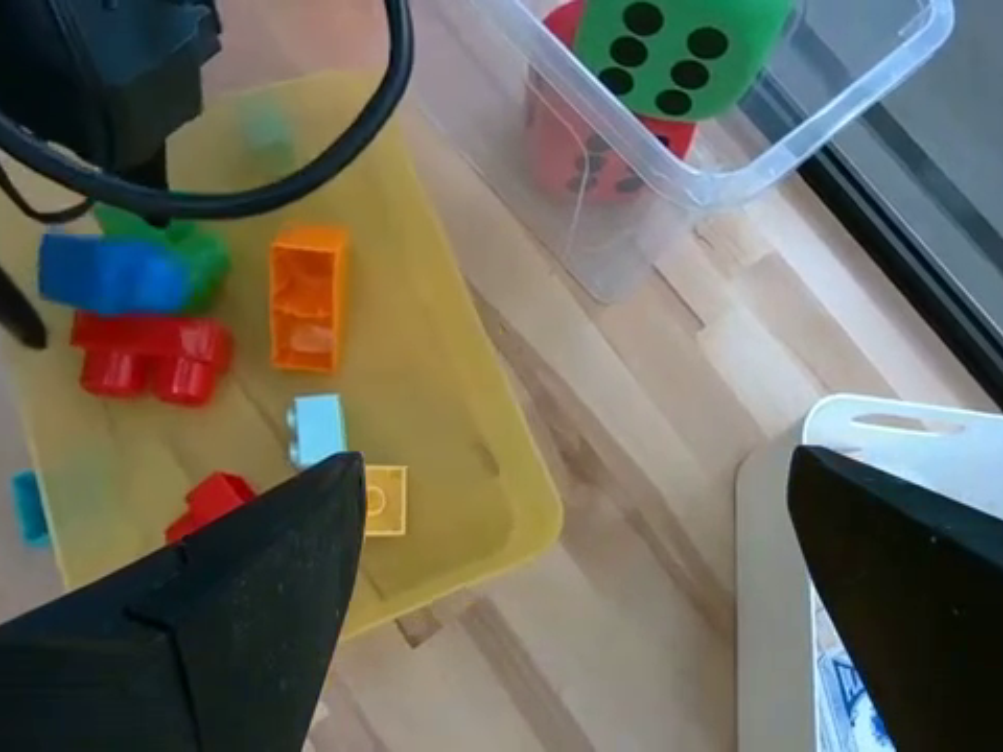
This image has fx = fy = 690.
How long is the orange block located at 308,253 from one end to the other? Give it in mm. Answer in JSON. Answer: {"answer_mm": 70}
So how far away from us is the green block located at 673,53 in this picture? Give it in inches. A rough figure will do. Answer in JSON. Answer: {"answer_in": 11}
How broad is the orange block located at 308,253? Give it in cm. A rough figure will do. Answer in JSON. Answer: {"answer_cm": 3}
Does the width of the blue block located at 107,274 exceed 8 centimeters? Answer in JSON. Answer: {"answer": false}
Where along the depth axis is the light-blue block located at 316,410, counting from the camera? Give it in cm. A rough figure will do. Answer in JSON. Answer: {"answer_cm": 31}
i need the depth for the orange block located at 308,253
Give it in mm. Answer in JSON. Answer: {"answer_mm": 318}
